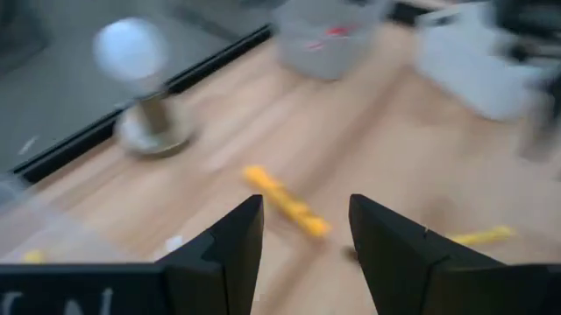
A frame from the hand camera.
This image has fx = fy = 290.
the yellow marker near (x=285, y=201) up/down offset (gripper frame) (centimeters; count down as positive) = 9.4
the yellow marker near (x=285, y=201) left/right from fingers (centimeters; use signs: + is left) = 0.8
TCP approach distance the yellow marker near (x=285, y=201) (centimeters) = 18.2
